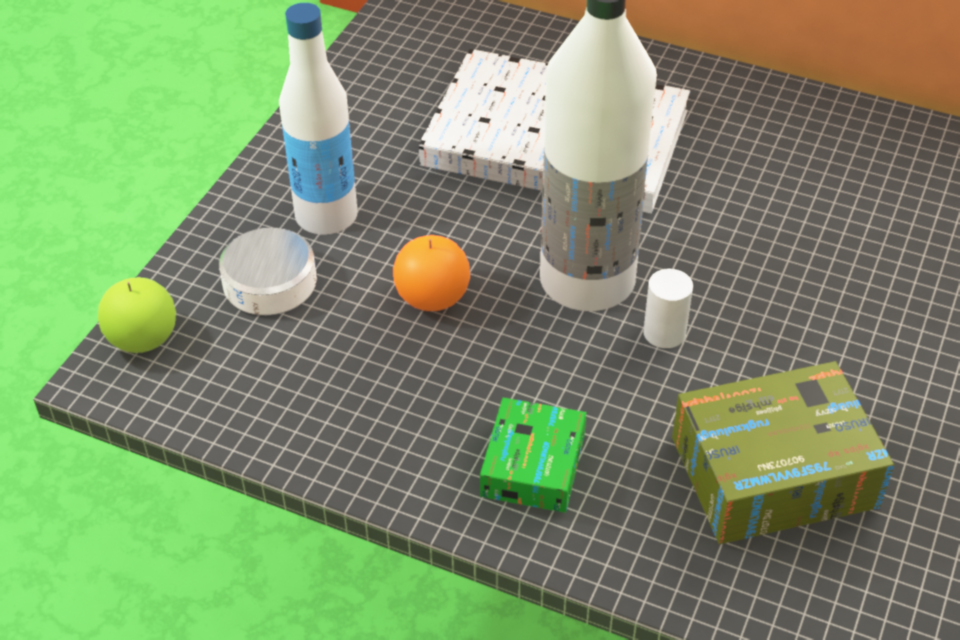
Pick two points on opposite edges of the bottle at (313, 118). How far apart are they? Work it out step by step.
True size ~ 5.8 cm
Opposite edges: (282, 122), (347, 114)
Apparent size = sqrt((347 - 282)**2 + (122 - 114)**2) = 65 px
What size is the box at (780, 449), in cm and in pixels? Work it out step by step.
True size ~ 14.9 cm
Opposite edges: (687, 471), (873, 429)
Apparent size = sqrt((873 - 687)**2 + (471 - 429)**2) = 191 px
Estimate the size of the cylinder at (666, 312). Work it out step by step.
True size ~ 7.1 cm
Opposite edges: (662, 347), (673, 269)
Apparent size = sqrt((673 - 662)**2 + (347 - 269)**2) = 79 px
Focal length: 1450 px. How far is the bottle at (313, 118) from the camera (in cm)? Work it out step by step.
Depth = focal length * true size / apparent size = 1450 * 5.8 / 65 = 129.4 cm
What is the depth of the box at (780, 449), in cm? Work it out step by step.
Depth = focal length * true size / apparent size = 1450 * 14.9 / 191 = 113.1 cm
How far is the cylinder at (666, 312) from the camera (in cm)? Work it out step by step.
Depth = focal length * true size / apparent size = 1450 * 7.1 / 79 = 130.3 cm
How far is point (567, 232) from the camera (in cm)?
124.2
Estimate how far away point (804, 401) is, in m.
1.156
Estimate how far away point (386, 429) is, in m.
1.214
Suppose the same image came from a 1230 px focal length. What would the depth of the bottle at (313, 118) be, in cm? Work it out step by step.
Depth = focal length * true size / apparent size = 1230 * 5.8 / 65 = 109.8 cm
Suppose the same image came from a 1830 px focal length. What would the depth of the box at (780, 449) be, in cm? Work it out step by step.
Depth = focal length * true size / apparent size = 1830 * 14.9 / 191 = 142.8 cm
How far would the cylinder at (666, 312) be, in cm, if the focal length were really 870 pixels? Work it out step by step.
Depth = focal length * true size / apparent size = 870 * 7.1 / 79 = 78.2 cm
